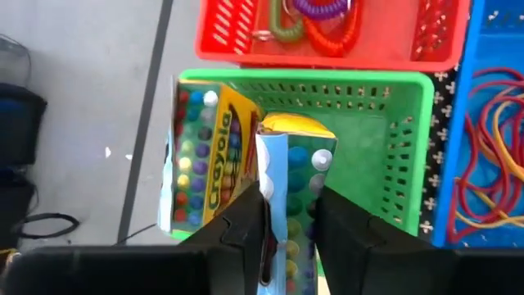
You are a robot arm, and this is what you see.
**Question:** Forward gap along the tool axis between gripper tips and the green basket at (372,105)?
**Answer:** 7.8 centimetres

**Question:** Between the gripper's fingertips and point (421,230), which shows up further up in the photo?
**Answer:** The gripper's fingertips

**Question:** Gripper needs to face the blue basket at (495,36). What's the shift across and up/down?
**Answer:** Right: 13.5 centimetres, then up: 6.6 centimetres

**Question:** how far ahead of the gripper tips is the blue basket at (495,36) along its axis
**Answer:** 8.4 centimetres

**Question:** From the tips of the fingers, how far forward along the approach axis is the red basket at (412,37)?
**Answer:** 10.5 centimetres

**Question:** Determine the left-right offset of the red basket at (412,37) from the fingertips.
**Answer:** Right: 9.4 centimetres

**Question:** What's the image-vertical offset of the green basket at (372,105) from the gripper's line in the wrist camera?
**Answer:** Up: 2.3 centimetres

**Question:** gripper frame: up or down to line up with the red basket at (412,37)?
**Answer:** Up

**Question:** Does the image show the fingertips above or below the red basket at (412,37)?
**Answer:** Below

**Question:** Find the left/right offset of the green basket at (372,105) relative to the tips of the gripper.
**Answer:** Right: 6.1 centimetres

